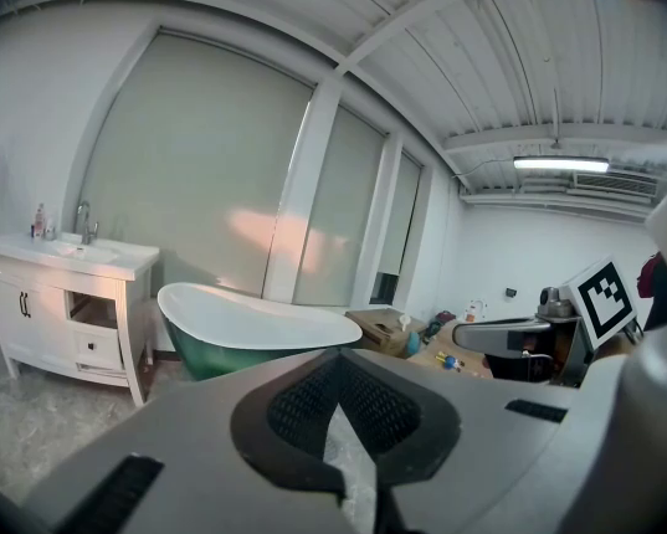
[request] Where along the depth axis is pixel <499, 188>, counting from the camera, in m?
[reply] 2.63
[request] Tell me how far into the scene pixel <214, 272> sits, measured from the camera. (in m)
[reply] 1.30
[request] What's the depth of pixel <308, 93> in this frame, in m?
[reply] 1.36
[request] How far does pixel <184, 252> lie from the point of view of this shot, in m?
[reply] 1.15
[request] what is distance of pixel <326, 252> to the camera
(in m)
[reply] 1.83
